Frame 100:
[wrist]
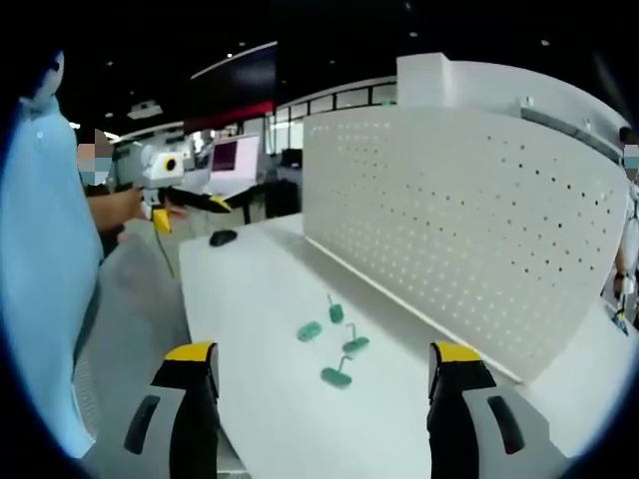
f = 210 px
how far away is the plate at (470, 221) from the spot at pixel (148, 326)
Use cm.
54 centimetres
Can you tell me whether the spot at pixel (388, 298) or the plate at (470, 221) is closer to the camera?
The plate at (470, 221)
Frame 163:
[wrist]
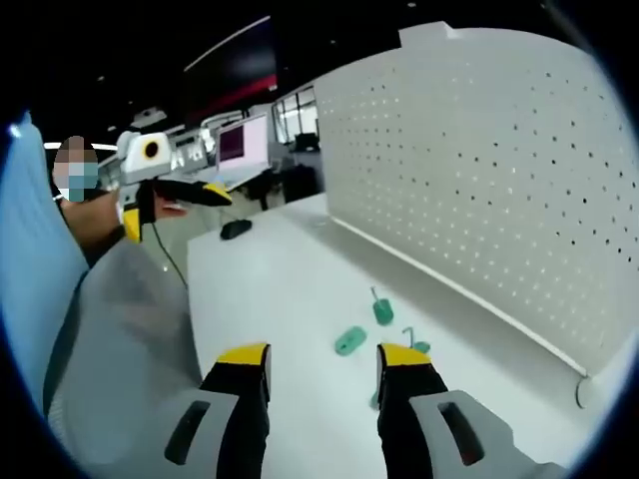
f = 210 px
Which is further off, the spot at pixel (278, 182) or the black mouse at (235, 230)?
The spot at pixel (278, 182)
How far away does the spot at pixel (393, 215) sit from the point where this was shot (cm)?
37 centimetres
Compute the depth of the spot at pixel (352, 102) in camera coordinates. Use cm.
33 centimetres
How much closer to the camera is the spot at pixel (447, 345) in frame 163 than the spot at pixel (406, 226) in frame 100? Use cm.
14 centimetres
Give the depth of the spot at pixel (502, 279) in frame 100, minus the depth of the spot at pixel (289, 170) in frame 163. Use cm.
-253 centimetres
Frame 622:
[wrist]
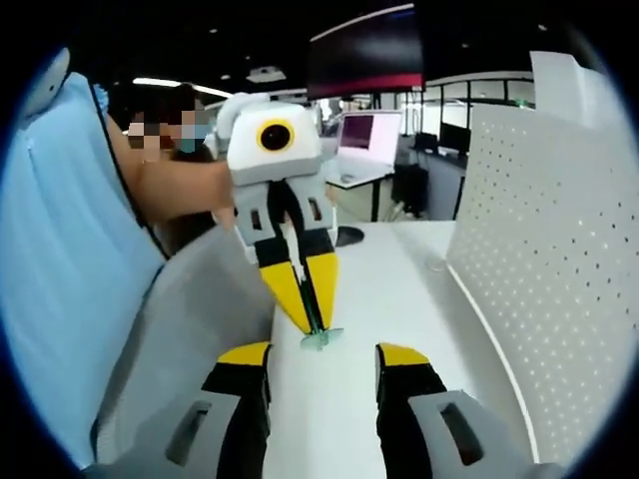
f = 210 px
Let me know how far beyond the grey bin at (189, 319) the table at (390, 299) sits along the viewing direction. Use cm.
16 centimetres
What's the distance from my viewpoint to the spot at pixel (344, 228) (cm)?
55 centimetres
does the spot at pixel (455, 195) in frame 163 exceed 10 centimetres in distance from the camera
Yes
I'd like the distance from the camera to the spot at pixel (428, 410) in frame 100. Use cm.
20 centimetres
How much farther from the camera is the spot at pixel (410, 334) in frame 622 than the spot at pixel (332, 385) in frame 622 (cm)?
6 centimetres
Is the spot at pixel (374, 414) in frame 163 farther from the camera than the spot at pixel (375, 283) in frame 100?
No
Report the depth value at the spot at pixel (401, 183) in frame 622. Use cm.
256 centimetres
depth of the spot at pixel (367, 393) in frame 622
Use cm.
23 centimetres
